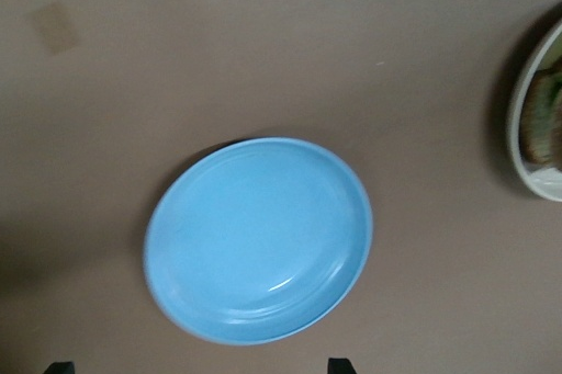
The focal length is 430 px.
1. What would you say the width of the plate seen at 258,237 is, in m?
My estimate is 0.199 m.
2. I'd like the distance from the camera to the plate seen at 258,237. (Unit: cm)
Close to 37.9 cm.
